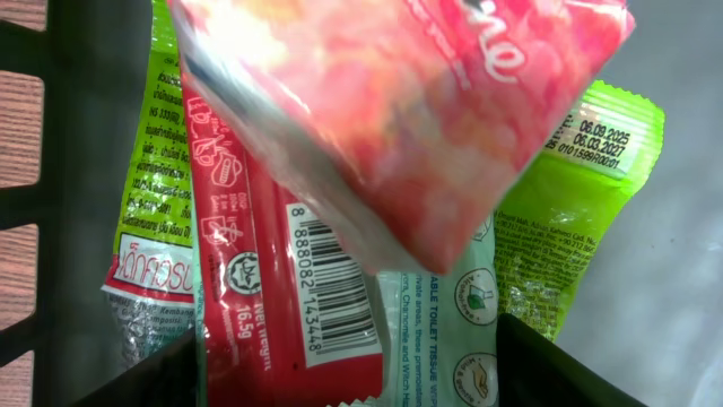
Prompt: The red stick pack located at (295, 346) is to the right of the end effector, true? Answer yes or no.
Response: No

